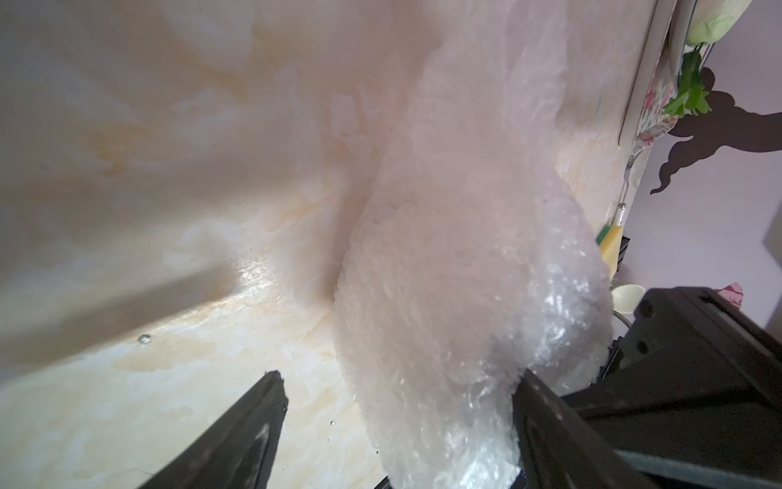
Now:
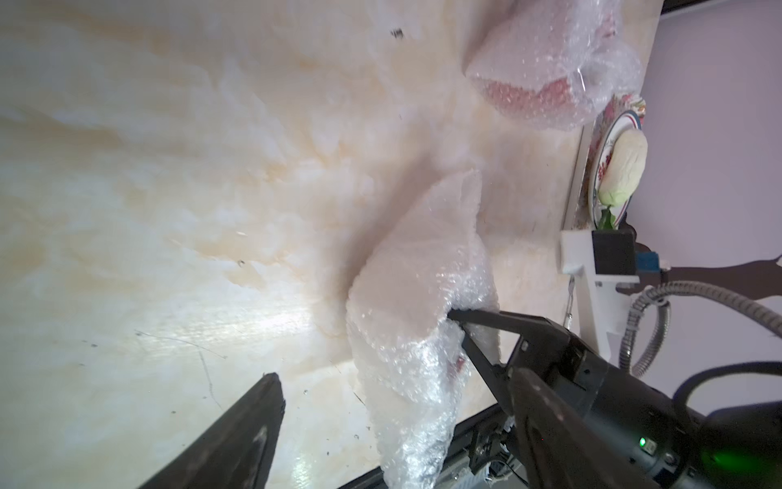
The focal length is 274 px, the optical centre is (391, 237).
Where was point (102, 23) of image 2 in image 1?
out of view
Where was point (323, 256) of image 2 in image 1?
[299, 262]
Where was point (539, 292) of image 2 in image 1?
[594, 192]
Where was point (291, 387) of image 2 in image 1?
[309, 429]
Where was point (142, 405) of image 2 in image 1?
out of view
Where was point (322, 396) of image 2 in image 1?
[354, 415]
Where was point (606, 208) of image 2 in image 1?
[693, 50]
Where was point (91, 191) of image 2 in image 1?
out of view
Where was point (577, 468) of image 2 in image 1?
on the gripper
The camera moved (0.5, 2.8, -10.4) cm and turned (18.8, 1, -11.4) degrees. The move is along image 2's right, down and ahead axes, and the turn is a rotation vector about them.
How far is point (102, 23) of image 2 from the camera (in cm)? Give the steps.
In image 1: out of view, so can't triangulate
Depth by eye ≈ 13.2 cm
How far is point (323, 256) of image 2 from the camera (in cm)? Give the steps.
In image 1: (299, 262)
Lens distortion: small
With the camera's turn undone = (299, 262) rotated by (-18.8, -1, 11.4) degrees = (273, 337)
Parallax in y = 337 - 256 = 81 px
Pixels from centre = 337 - 237 = 100 px
Depth = (focal length · move down - pixels from centre · move ahead) / parallax = (274 · 2.8 - 100 · (-10.4)) / 81 = (767.2 - (-1040)) / 81 = 1807.2 / 81 = 22.3 cm
